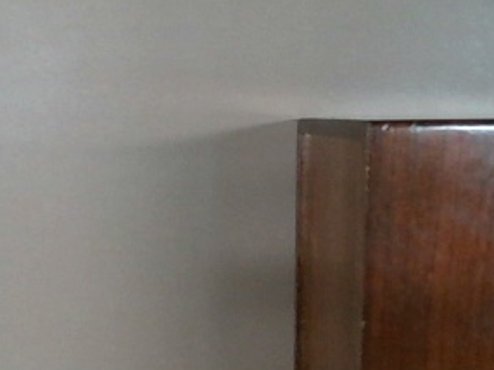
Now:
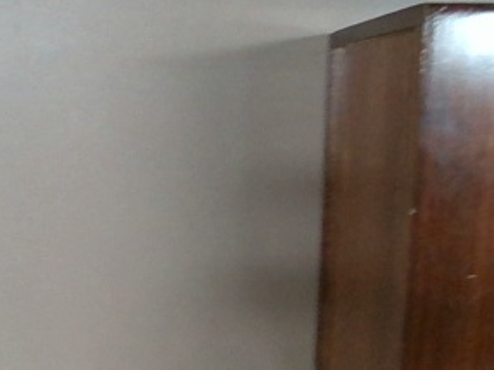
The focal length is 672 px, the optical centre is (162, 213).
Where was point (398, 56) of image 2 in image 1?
[351, 159]
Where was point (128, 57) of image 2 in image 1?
[99, 145]
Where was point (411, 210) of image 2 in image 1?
[363, 322]
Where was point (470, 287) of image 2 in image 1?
out of view
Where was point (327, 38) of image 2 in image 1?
[296, 124]
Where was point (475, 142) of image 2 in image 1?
[423, 255]
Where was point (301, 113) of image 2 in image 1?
[272, 196]
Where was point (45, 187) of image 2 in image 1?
[20, 272]
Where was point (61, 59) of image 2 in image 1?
[33, 148]
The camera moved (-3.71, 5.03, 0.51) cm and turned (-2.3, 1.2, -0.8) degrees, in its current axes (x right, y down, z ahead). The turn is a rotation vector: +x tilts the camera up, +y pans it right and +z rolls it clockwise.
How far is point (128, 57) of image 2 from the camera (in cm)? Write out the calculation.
Same point in image 1: (99, 145)
Lens distortion: small
Corrected for the turn = (99, 145) rotated by (2.3, -1.2, 0.8) degrees = (86, 116)
Shift in y = 116 - 57 = 59 px
Pixels from centre = 116 - 213 = -97 px
Depth = (focal length * move down - pixels from centre * move ahead) / shift = (672 * 5.03 - (-97) * 0.51) / 59 = (3380.16 - (-49.47)) / 59 = 3429.63 / 59 = 58.1 cm
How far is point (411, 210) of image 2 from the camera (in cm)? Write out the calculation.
Same point in image 1: (363, 322)
Lens distortion: small
Corrected for the turn = (363, 322) rotated by (2.3, -1.2, 0.8) degrees = (345, 297)
Shift in y = 297 - 210 = 87 px
Pixels from centre = 297 - 213 = 84 px
Depth = (focal length * move down - pixels from centre * move ahead) / shift = (672 * 5.03 - 84 * 0.51) / 87 = (3380.16 - 42.84) / 87 = 3337.32 / 87 = 38.4 cm
